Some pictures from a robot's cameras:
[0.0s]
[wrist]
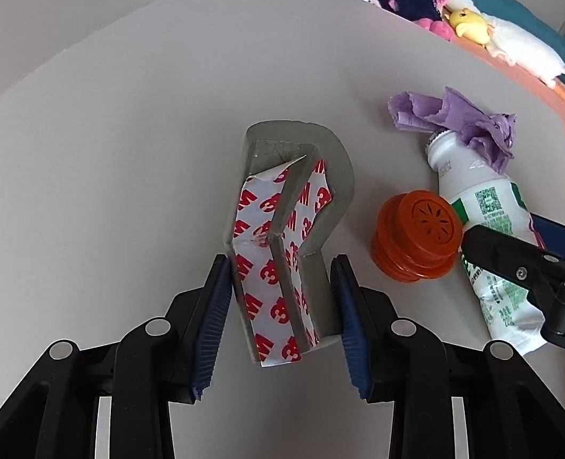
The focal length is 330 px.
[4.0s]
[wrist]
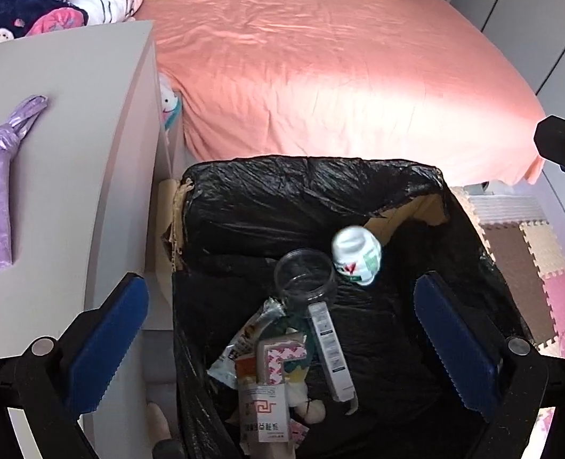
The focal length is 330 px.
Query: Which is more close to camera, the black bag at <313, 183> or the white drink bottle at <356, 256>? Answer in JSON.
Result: {"estimate": "black bag"}
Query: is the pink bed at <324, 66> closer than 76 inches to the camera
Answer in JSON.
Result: {"estimate": true}
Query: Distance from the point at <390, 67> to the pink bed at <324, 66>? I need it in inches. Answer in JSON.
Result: {"estimate_in": 9.2}
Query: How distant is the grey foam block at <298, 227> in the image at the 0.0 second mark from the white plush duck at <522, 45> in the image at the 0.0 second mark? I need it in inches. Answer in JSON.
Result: {"estimate_in": 66.4}
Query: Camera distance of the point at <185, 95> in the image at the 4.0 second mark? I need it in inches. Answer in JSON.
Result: {"estimate_in": 29.3}
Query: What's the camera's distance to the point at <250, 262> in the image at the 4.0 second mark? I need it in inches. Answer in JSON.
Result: {"estimate_in": 17.7}
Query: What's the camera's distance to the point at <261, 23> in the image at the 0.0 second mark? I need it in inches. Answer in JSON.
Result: {"estimate_in": 10.1}
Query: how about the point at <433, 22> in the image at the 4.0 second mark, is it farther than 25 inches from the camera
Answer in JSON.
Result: {"estimate": true}
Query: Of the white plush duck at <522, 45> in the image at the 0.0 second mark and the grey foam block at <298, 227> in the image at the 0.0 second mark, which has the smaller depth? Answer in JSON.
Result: {"estimate": "grey foam block"}
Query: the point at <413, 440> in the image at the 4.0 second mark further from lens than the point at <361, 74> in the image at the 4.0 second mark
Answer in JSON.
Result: {"estimate": false}
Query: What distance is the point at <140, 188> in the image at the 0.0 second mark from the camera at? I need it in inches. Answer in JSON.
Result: {"estimate_in": 6.0}
